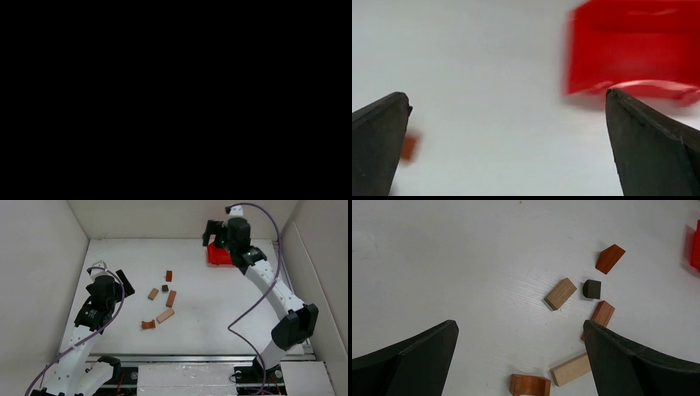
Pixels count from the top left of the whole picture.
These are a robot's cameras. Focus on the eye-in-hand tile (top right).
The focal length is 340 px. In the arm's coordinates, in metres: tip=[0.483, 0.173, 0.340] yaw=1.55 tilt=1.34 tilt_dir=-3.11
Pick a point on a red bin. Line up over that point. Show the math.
Red bin: pixel (644, 43)
Going straight down, the gripper lands at: (564, 179)
Offset right in the image ~ 0.120 m
Offset up in the image ~ 0.170 m
Image right, in the arm's axes = (cos(yaw), sin(yaw)) = (cos(1.55), sin(1.55)) = (0.021, 1.000)
Image up, in the arm's axes = (-sin(yaw), cos(yaw)) = (-1.000, 0.021)
Move = offset right * image right + offset up * image up = 0.120 * (0.021, 1.000) + 0.170 * (-1.000, 0.021) = (-0.167, 0.124) m
Goal = tip + move = (0.483, 0.173) + (-0.167, 0.124) = (0.316, 0.297) m
Distance to move = sqrt((-0.167)**2 + 0.124**2) = 0.208 m
Lined up to begin with (within 0.02 m)? 0.208 >= 0.02, so no
